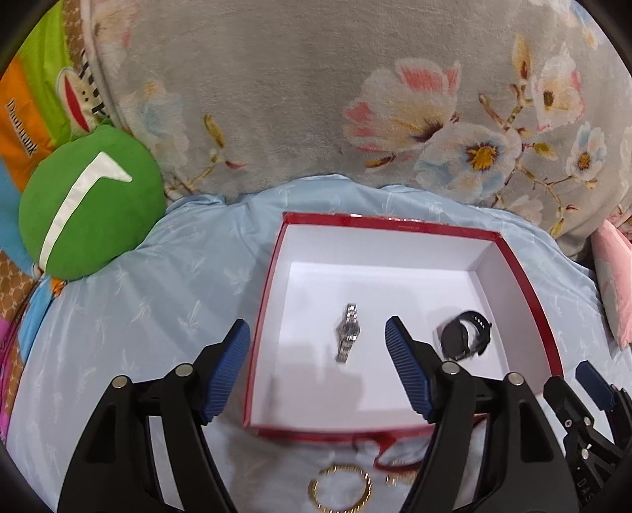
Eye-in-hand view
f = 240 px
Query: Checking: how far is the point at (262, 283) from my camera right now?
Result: 33.2 centimetres
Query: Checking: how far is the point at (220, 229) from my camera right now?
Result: 39.0 centimetres
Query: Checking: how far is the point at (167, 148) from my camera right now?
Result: 37.9 centimetres
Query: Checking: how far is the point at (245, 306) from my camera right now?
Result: 30.7 centimetres
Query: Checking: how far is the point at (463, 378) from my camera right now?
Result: 6.4 centimetres
